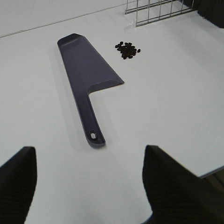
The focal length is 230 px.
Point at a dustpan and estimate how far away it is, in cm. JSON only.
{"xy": [87, 75], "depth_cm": 53.7}
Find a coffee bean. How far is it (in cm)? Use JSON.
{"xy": [127, 51], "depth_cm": 58.8}
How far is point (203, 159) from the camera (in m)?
0.383
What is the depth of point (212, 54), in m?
0.555
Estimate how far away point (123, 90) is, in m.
0.500
